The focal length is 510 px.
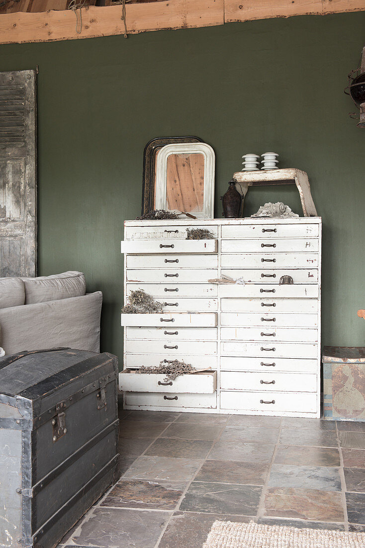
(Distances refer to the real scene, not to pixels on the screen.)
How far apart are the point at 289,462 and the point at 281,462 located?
0.05 meters

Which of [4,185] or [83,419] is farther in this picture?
[4,185]

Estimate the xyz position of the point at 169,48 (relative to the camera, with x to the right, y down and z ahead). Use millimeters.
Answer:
(-117, -2001, 4559)

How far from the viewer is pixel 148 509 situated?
234 centimetres

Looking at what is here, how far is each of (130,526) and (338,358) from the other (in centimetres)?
206

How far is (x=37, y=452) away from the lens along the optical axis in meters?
1.83

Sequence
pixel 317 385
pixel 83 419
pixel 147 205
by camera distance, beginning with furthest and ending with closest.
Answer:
pixel 147 205 > pixel 317 385 > pixel 83 419

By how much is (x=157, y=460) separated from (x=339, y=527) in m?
1.14

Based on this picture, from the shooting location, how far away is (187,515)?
2279 millimetres

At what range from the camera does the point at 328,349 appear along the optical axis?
403 cm

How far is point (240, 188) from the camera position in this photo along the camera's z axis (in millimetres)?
4316

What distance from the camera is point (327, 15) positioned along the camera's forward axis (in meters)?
4.27

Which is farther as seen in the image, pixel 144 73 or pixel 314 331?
pixel 144 73

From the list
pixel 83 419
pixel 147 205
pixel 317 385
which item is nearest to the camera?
pixel 83 419

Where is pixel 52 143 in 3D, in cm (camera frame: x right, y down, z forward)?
(-122, -122, 481)

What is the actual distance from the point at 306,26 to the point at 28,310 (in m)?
3.24

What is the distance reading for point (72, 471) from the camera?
211 cm

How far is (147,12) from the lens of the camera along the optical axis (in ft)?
15.0

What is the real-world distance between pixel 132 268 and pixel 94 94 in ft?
5.91

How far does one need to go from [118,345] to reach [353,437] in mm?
2225

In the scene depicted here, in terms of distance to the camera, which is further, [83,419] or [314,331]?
[314,331]

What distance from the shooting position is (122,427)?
3.58m

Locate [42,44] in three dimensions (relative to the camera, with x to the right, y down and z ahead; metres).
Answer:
(-1.31, -2.14, 4.78)
